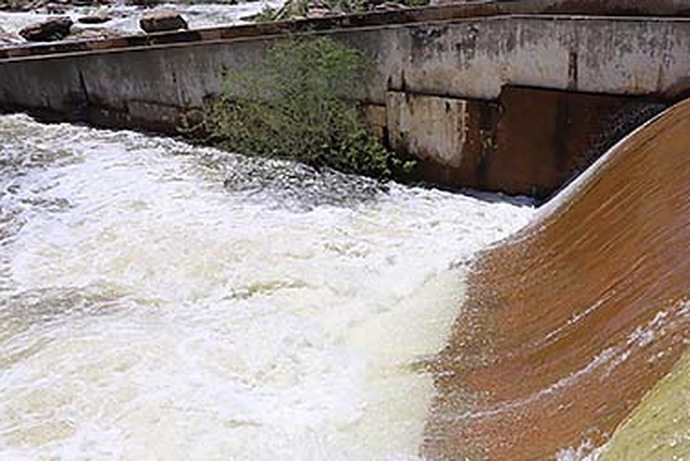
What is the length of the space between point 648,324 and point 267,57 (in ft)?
33.7

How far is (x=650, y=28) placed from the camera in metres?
13.2

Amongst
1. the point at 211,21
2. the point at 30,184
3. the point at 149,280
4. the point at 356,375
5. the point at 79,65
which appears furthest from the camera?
the point at 211,21

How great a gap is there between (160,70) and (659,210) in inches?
426

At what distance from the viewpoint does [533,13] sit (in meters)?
15.7

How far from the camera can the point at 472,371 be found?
28.1ft

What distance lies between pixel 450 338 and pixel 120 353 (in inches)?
136

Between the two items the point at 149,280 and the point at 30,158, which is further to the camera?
the point at 30,158

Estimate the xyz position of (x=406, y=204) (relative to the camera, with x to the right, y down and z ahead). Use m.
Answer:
(1.04, -0.39, 14.22)

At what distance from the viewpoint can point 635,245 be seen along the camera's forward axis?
9.02 meters

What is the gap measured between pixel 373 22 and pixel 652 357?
1169 cm

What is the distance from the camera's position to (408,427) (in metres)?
7.79

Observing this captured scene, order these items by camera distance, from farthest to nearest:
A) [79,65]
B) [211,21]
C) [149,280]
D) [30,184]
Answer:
[211,21] > [79,65] > [30,184] > [149,280]

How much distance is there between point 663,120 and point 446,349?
5.69 meters

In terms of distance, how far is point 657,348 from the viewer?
6.80 meters

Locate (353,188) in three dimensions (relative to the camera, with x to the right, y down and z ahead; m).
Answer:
(0.20, -0.65, 14.65)

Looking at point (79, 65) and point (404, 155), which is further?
point (79, 65)

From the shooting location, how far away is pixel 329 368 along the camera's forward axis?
356 inches

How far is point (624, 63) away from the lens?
533 inches

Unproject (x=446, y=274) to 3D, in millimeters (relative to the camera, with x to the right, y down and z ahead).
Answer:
(1336, 576, 11197)

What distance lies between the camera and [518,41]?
14.3 metres

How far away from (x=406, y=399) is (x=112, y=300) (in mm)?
4313

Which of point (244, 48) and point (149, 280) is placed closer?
point (149, 280)
